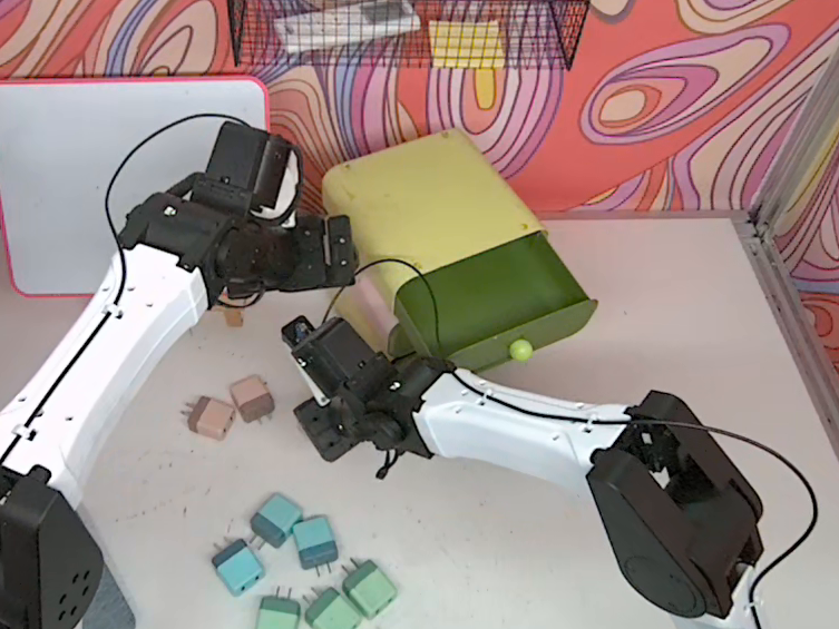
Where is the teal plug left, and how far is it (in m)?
(235, 561), 0.876 m
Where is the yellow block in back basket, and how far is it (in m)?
(485, 38), 0.919 m
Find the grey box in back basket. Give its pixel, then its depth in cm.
(371, 18), 89.9 cm
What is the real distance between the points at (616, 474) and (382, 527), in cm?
44.3
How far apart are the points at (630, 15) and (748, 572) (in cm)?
70.7
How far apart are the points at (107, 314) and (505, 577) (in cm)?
57.2
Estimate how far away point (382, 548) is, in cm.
90.5
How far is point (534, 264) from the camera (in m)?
0.945
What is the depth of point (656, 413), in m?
0.557
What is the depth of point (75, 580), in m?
0.505
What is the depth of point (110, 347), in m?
0.522
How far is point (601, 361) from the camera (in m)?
1.075
